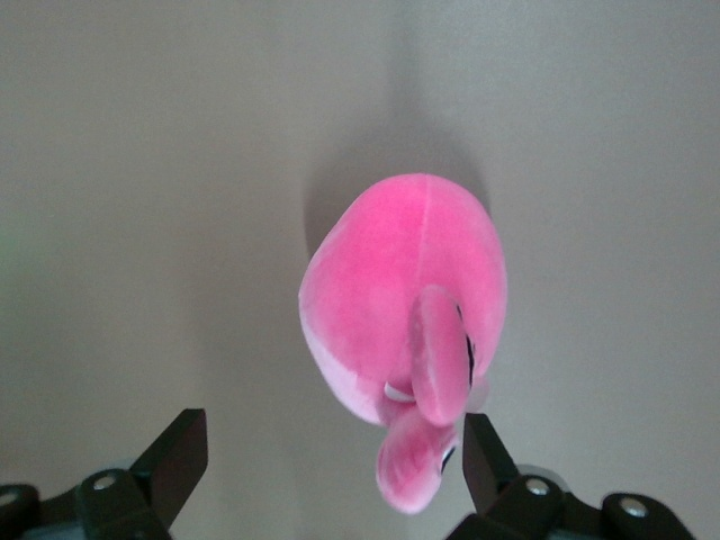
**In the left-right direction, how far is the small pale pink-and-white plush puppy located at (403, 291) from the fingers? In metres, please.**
0.032 right

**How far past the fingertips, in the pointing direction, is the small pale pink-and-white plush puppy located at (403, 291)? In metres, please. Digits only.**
0.074

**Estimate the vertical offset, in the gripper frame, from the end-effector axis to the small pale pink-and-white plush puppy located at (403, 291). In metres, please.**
0.047 up

